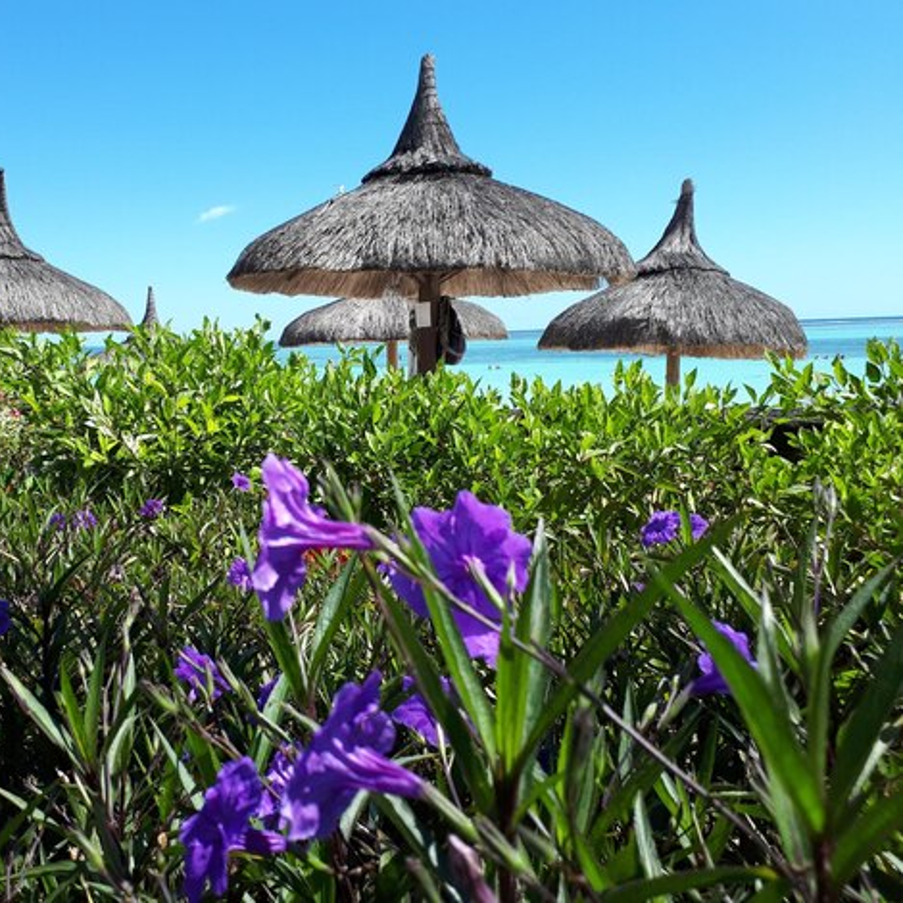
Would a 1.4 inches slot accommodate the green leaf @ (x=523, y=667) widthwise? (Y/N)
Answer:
Y.
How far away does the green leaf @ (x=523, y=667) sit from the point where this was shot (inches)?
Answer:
17.6 inches.
